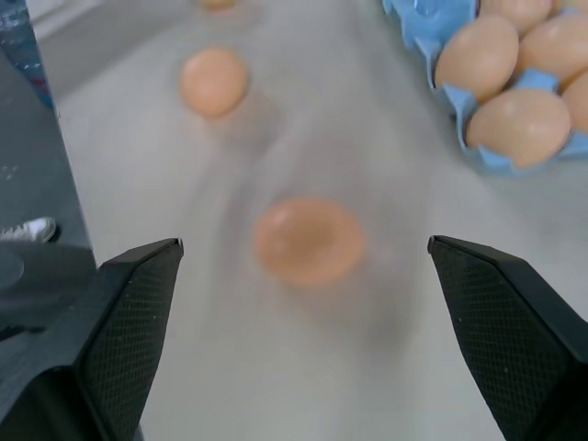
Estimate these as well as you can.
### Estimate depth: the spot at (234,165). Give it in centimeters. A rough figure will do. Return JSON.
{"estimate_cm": 23}

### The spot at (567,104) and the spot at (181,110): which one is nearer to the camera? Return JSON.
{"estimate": "spot at (567,104)"}

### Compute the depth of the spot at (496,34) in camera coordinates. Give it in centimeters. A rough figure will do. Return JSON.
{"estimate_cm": 21}

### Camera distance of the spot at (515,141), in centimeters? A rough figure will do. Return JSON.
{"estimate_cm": 18}

